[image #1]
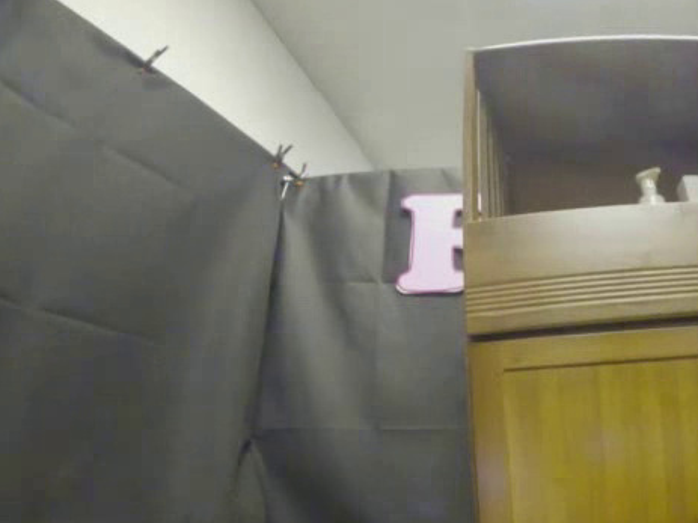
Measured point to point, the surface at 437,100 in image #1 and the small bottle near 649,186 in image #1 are 207 cm apart.
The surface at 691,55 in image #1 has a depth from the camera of 66 cm.
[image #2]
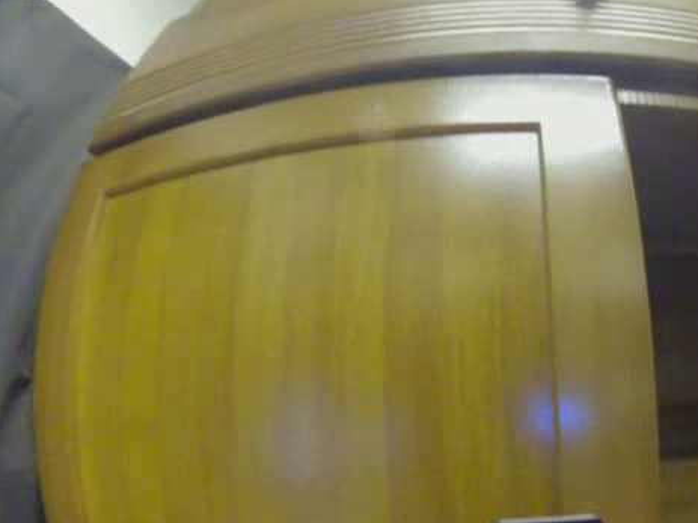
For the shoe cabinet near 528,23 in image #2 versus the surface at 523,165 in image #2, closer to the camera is the surface at 523,165 in image #2.
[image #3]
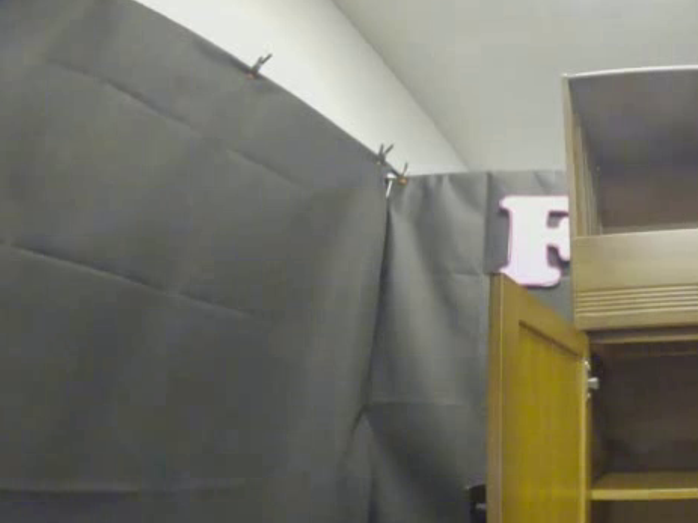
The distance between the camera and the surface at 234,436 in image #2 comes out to 17 cm.
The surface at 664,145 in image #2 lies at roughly 23 cm from the camera.
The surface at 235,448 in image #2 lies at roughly 17 cm from the camera.
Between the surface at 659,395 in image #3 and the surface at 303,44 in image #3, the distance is 198 cm.
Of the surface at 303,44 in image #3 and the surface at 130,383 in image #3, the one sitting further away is the surface at 303,44 in image #3.
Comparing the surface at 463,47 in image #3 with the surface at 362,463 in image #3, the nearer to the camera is the surface at 362,463 in image #3.
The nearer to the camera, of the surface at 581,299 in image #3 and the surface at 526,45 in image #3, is the surface at 581,299 in image #3.
